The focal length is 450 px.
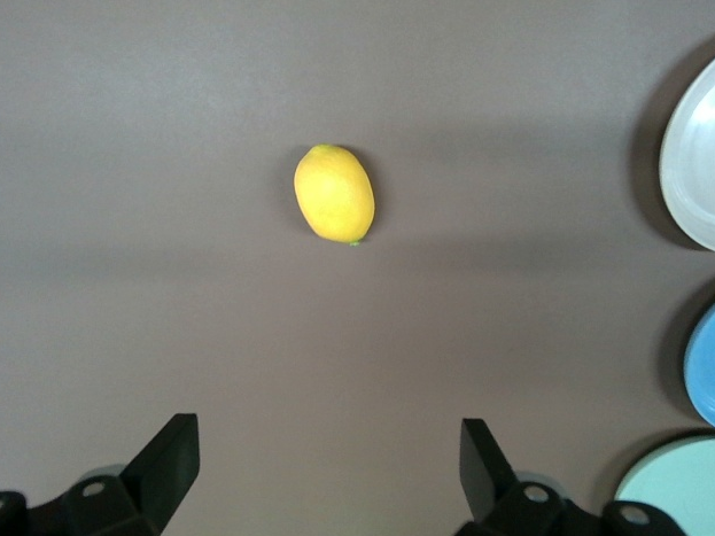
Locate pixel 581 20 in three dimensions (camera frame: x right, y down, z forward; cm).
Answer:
(18.4, -20.4, 36.4)

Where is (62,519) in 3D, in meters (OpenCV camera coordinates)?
(-0.065, 0.056, 0.097)

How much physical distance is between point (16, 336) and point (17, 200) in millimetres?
149

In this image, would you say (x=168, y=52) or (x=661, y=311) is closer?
(x=168, y=52)

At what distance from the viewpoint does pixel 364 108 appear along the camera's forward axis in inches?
15.30

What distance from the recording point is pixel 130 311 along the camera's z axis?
453 millimetres

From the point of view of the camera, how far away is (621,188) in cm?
40.8

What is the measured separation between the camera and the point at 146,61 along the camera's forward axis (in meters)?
0.378

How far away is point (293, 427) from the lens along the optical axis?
0.497 meters

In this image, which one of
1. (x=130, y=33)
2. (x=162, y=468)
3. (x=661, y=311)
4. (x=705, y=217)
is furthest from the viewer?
(x=661, y=311)

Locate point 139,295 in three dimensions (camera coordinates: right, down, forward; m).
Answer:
(-0.220, 0.028, 0.447)

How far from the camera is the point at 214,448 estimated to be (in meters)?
0.508

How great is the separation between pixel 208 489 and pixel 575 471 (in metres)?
0.435

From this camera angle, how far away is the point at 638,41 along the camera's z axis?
0.369m

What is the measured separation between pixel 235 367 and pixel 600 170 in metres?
0.408

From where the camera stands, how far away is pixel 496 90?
1.255 feet

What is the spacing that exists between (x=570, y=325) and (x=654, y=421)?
0.164m

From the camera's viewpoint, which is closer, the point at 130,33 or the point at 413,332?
the point at 130,33

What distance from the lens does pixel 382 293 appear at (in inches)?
17.48

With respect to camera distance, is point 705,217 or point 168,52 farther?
point 705,217

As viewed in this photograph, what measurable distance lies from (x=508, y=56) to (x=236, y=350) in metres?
0.379

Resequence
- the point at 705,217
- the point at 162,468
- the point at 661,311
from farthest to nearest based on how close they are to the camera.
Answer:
the point at 661,311
the point at 705,217
the point at 162,468

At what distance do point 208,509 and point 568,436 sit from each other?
0.436m
